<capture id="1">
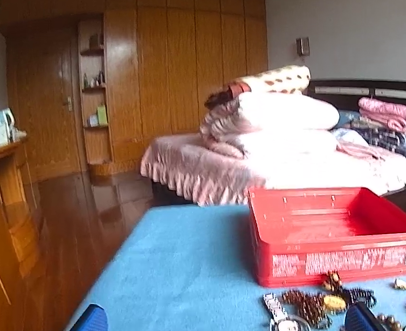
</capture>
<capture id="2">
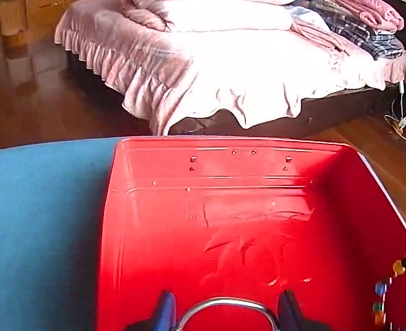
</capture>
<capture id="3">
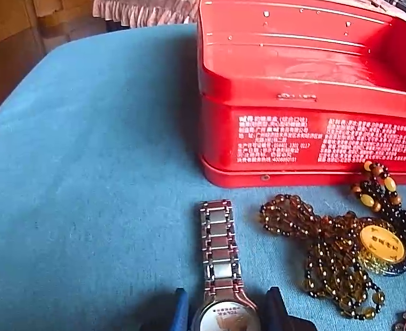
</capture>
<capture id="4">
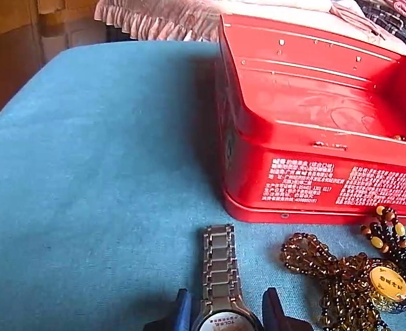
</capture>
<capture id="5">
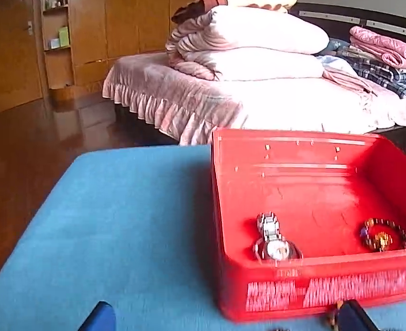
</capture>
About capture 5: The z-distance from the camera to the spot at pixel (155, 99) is 1.44 m.
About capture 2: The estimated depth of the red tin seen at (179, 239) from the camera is 0.26 m.
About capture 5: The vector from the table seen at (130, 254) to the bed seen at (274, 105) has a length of 0.85 m.
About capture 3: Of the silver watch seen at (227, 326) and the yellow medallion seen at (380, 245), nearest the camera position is the silver watch.
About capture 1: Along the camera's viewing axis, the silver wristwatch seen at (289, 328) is 0.26 m out.
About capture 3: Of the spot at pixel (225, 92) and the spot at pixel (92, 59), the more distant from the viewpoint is the spot at pixel (92, 59).
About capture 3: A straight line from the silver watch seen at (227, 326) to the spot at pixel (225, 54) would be 0.27 m long.
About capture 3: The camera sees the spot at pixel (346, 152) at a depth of 0.14 m.
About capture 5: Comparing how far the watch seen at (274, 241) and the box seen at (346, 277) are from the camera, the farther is the watch.
